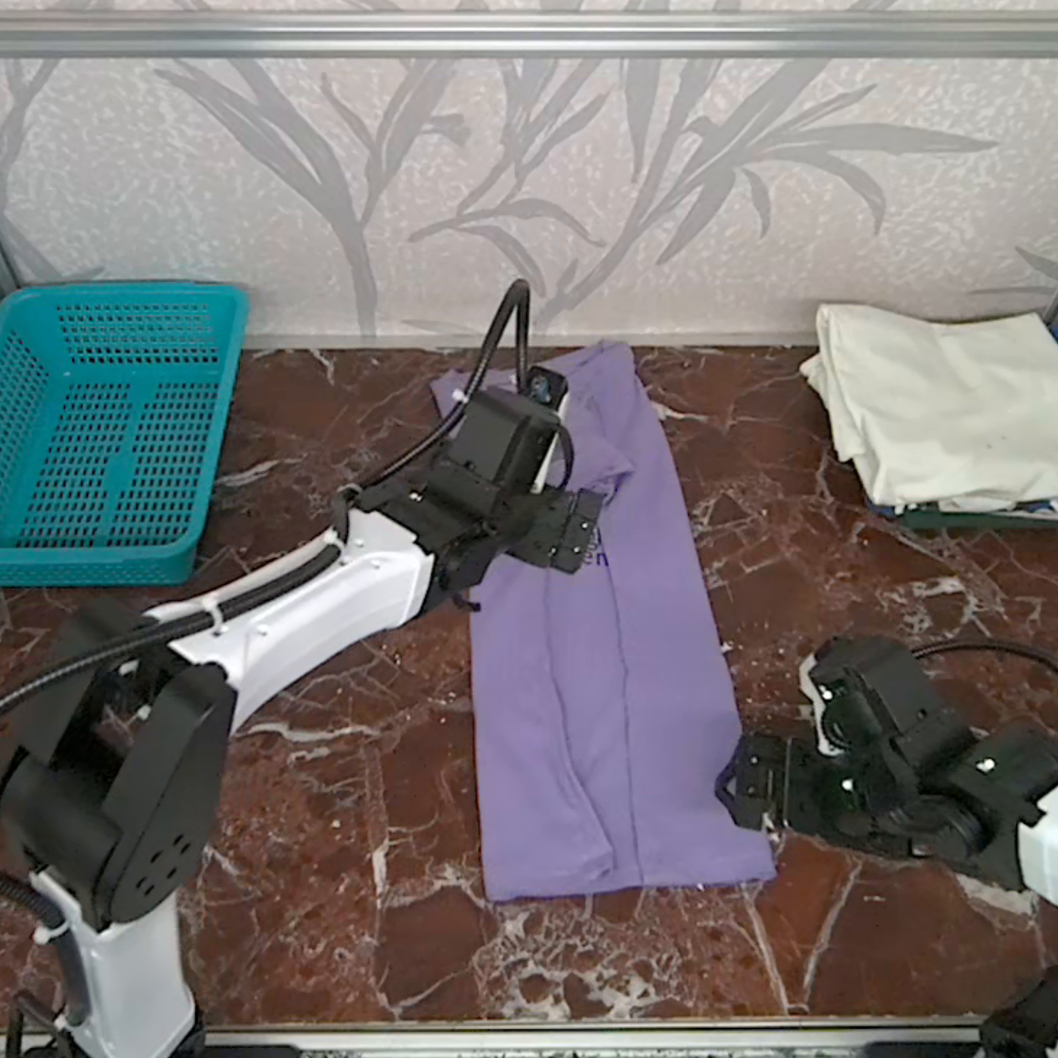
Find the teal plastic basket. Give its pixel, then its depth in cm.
(88, 445), 114.3 cm
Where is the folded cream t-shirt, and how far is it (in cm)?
(987, 411), 106.1 cm
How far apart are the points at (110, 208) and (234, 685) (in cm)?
80.5
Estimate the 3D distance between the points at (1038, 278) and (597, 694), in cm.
73.0
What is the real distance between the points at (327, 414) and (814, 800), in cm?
66.3
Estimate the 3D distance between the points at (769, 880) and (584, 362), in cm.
58.6
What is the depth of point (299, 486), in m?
1.12
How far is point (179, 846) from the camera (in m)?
0.51
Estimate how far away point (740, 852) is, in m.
0.86
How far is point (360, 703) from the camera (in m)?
0.96
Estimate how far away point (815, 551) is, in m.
1.06
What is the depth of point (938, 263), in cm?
121.6
